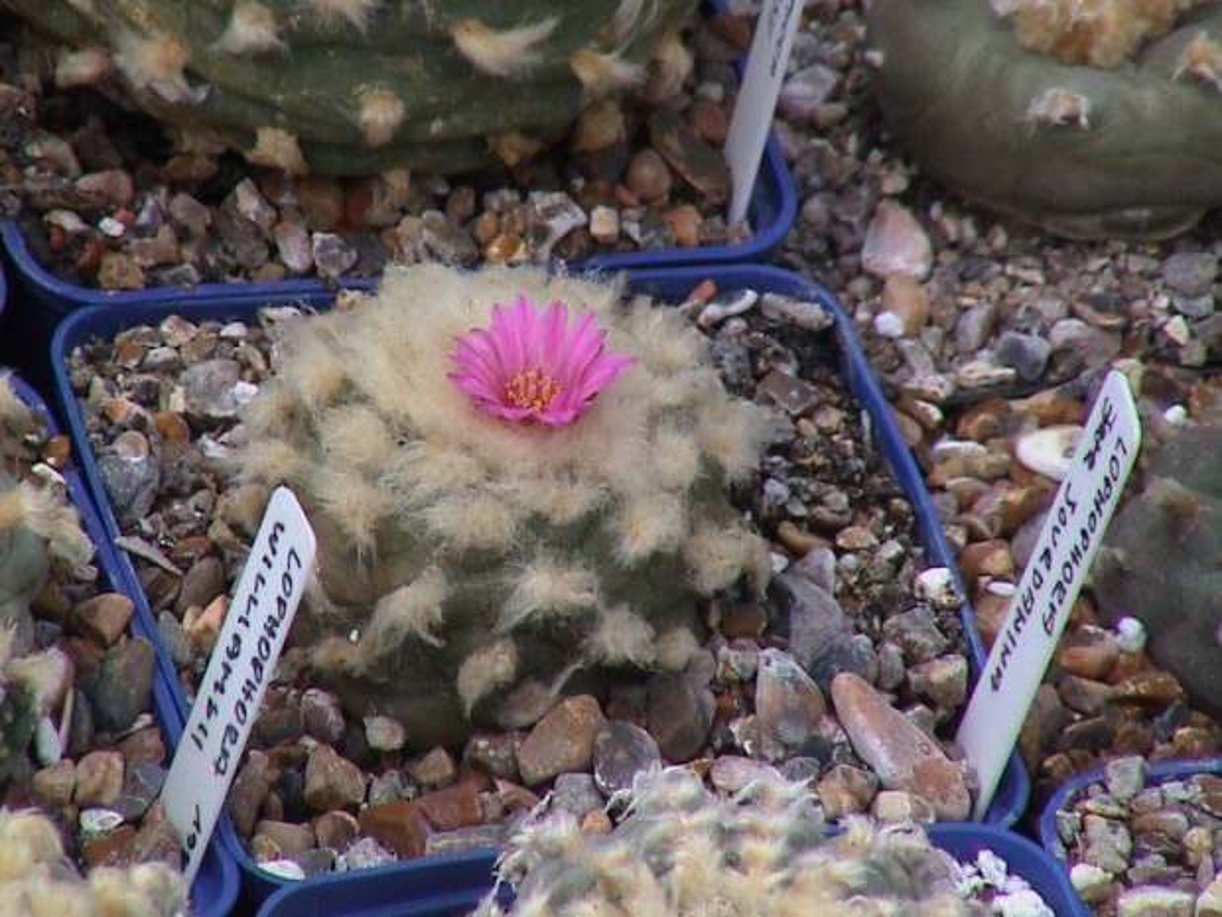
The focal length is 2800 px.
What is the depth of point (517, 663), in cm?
31.7
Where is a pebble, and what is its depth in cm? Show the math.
Pixel: (899, 748)
Edges: (832, 681), (966, 817)
Size in pixels = sqrt((966 - 832)^2 + (817 - 681)^2) = 191 px
True size ≈ 2.2 cm
Depth = focal length * true size / size in pixels = 2800 * 2.2 / 191 = 32.3 cm
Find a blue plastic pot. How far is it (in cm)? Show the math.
Pixel: (643, 282)
Edges: (67, 417), (927, 495)
Size in pixels = sqrt((927 - 67)^2 + (495 - 417)^2) = 864 px
True size ≈ 11.3 cm
Depth = focal length * true size / size in pixels = 2800 * 11.3 / 864 = 36.6 cm
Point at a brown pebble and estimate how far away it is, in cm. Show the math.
Pixel: (560, 740)
Edges: (523, 779), (598, 703)
Size in pixels = sqrt((598 - 523)^2 + (779 - 703)^2) = 107 px
True size ≈ 1.2 cm
Depth = focal length * true size / size in pixels = 2800 * 1.2 / 107 = 31.4 cm
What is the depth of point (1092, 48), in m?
0.378
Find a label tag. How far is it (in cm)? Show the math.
Pixel: (1051, 584)
Edges: (972, 817), (1126, 379)
Size in pixels = sqrt((1126 - 972)^2 + (817 - 379)^2) = 464 px
True size ≈ 5.0 cm
Depth = focal length * true size / size in pixels = 2800 * 5.0 / 464 = 30.2 cm
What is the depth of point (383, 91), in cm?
35.0
